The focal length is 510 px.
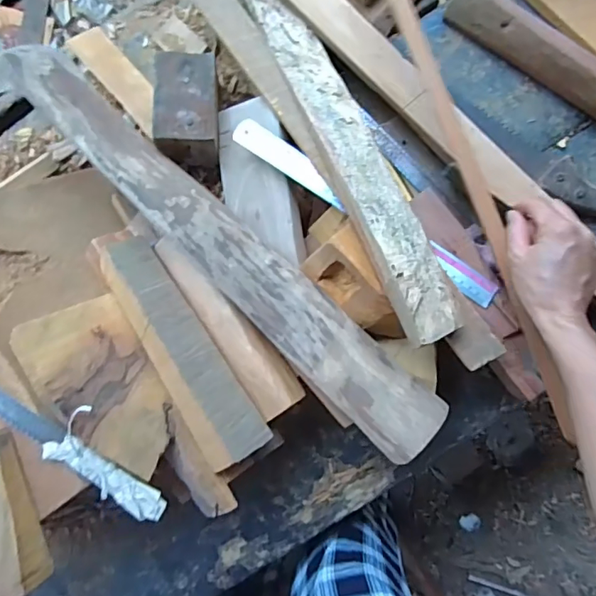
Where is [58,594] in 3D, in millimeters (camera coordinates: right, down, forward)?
(-293, 361, 660)

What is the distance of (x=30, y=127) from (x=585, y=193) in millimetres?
687

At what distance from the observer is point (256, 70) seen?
552 millimetres

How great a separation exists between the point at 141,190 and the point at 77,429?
23.0 centimetres

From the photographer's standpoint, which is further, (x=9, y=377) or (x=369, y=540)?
(x=369, y=540)

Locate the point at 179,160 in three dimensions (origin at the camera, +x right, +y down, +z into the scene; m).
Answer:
(-0.133, -0.155, 0.565)

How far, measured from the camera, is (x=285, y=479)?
62.1 centimetres

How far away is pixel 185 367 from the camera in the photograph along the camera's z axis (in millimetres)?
486

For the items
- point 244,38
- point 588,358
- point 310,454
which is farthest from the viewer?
point 310,454

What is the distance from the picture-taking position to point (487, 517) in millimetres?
1202

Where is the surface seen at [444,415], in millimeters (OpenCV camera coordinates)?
(146, 115, 510)

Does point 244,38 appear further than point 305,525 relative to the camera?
No

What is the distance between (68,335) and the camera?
49.4 cm

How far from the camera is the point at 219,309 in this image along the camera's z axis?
1.716ft

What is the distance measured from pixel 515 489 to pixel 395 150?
93.2 cm

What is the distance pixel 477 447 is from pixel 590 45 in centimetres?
87.6

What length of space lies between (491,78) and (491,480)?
922 millimetres

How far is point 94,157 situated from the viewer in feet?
1.66

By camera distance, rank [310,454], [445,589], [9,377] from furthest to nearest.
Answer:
[445,589] → [310,454] → [9,377]

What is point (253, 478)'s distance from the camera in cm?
62.9

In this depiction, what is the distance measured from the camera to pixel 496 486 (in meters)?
1.18

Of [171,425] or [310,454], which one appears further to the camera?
[310,454]

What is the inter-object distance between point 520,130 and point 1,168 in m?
0.66
